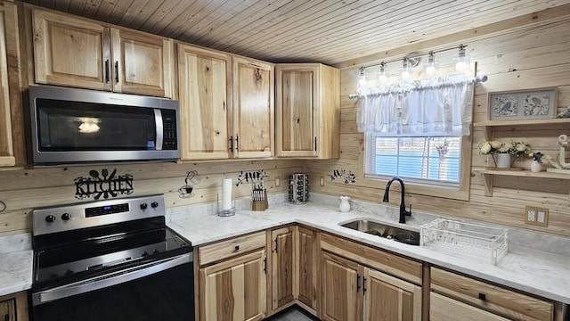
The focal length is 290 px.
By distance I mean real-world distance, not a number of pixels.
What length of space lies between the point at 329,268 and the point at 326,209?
0.67 m

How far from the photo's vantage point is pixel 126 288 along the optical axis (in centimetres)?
165

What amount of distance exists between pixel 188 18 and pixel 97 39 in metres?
0.56

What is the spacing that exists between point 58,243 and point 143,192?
0.62 m

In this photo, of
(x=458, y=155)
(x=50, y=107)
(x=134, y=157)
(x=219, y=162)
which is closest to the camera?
(x=50, y=107)

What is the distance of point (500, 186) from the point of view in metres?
2.03

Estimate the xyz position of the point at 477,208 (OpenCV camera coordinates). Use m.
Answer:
(1.40, 0.35, 2.13)

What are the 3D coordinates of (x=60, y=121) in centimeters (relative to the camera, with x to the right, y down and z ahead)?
(-125, -22, 163)

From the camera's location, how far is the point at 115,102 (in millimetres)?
1810

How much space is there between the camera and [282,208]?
118 inches

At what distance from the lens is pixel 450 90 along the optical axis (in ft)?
7.12

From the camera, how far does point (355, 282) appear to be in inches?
86.2

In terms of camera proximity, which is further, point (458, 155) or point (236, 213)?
point (236, 213)

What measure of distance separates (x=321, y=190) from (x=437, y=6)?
202 cm

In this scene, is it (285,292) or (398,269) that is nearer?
(398,269)

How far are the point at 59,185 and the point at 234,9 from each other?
5.40 ft

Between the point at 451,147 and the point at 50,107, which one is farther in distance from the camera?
the point at 451,147

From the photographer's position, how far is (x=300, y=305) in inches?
105

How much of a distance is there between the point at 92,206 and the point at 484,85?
2872 mm

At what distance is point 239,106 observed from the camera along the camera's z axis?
2.51m

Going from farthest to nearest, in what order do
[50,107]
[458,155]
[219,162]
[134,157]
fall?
1. [219,162]
2. [458,155]
3. [134,157]
4. [50,107]

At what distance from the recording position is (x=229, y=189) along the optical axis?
264 centimetres

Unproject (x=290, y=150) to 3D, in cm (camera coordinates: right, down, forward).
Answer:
(6, -10, 284)
